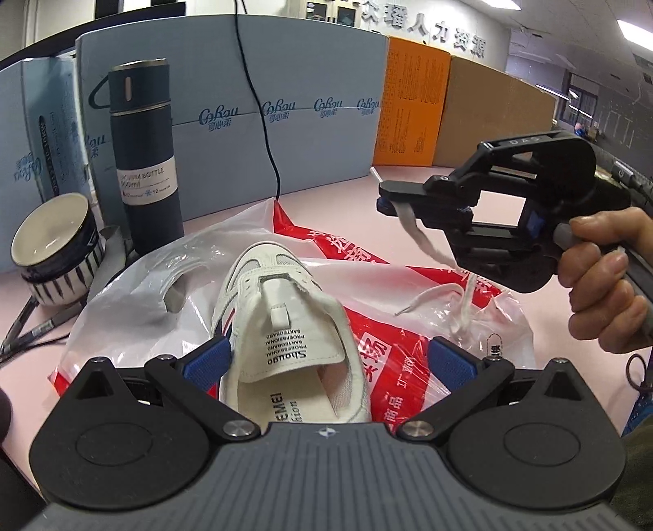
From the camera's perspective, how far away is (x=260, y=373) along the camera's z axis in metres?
0.172

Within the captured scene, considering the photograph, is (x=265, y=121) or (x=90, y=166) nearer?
(x=90, y=166)

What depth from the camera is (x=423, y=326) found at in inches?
11.01

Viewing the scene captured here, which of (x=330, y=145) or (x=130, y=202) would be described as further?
(x=330, y=145)

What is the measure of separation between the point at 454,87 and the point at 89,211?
714 mm

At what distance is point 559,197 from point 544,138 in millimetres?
44

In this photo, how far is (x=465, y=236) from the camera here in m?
0.195

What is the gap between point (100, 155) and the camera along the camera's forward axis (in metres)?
0.269

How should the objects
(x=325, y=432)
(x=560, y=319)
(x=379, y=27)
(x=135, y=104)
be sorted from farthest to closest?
(x=379, y=27)
(x=560, y=319)
(x=135, y=104)
(x=325, y=432)

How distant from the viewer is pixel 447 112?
60.1cm

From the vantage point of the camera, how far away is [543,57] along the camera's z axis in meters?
3.974

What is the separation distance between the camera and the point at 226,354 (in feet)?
0.437

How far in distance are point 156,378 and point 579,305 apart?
22.7 cm

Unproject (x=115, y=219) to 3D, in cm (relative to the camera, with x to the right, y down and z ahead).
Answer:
(-27.4, -6.1, 32.4)

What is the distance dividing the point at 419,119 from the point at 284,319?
585 mm

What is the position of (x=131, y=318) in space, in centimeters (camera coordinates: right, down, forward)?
(-16.4, 4.3, 21.6)

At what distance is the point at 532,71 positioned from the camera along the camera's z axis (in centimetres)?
435.4

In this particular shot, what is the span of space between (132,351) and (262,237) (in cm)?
18.0

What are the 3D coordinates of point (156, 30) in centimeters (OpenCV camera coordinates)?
(-19.4, -26.9, 22.7)

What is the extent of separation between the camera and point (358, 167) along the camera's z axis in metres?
0.555

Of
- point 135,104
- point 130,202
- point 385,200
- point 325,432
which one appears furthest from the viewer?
point 130,202

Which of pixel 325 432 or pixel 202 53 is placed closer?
pixel 325 432

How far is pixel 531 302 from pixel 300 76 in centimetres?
44.2
